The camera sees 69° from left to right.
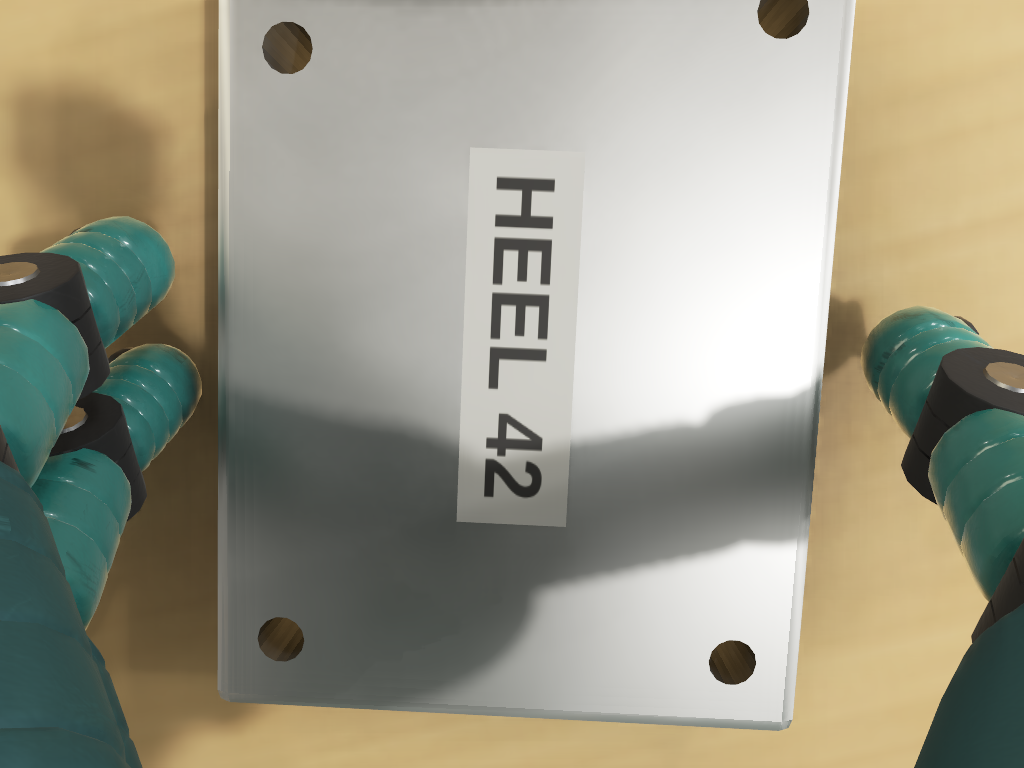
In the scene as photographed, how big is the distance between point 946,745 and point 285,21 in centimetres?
12.4

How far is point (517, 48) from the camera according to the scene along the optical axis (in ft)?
0.379

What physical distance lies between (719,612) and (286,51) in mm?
118

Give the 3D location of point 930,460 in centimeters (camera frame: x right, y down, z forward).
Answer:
(5.8, 1.1, 10.4)

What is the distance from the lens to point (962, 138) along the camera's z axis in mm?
143

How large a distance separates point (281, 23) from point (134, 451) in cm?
7.0

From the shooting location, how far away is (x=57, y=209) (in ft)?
0.487

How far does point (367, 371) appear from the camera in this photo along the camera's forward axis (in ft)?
0.398

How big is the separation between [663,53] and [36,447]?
0.100 m

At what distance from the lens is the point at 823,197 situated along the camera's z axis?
0.117 metres

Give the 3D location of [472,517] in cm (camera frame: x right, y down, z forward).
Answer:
(-0.7, 2.2, 12.3)

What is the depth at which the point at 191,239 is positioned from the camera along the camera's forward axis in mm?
149

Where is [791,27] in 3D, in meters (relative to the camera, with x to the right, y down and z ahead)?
(0.045, -0.058, 0.122)

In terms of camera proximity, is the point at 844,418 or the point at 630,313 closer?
the point at 630,313

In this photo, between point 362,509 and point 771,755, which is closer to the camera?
point 362,509

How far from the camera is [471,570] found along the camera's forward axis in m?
0.125

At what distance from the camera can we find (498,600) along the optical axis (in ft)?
0.410

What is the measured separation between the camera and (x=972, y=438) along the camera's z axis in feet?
0.315

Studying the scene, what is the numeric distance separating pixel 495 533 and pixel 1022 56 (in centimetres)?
13.3

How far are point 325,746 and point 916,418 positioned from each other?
0.132 m

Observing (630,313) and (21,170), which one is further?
(21,170)
